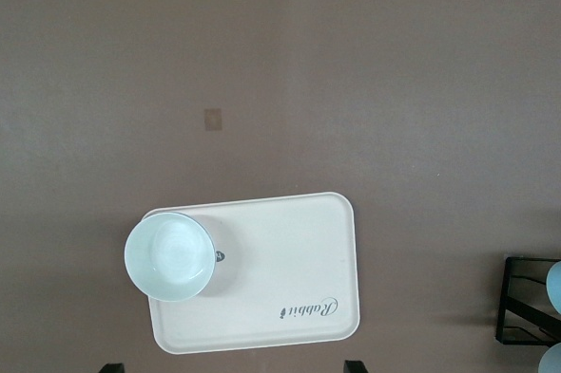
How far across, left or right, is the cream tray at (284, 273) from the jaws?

Right: 1.8 inches

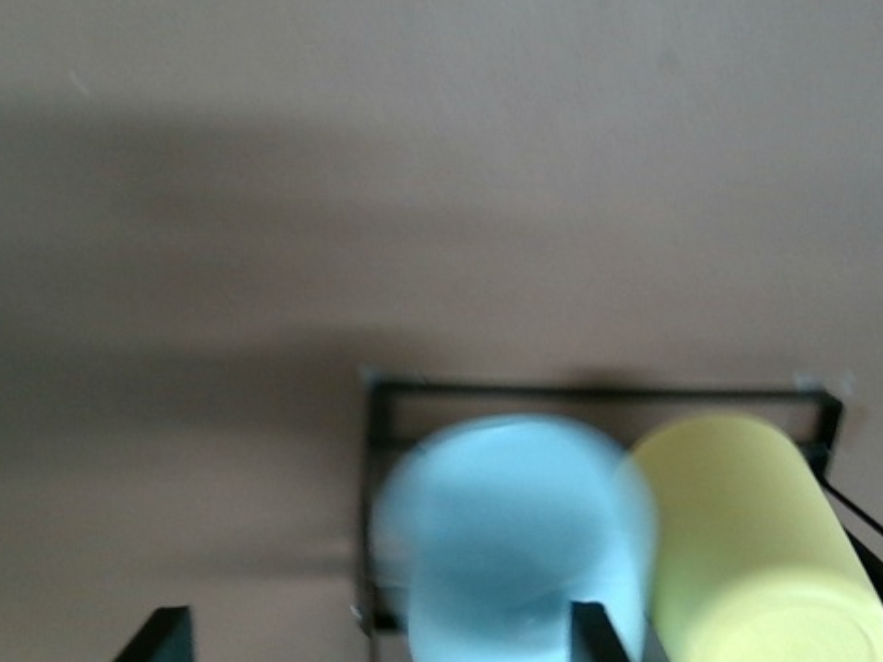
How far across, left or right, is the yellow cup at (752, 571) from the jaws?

Right: 3.9 inches

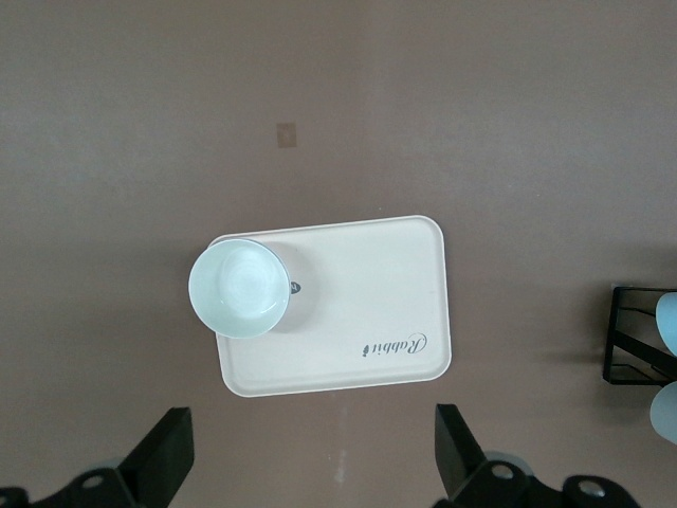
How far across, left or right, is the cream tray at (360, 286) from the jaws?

Right: 1.3 inches

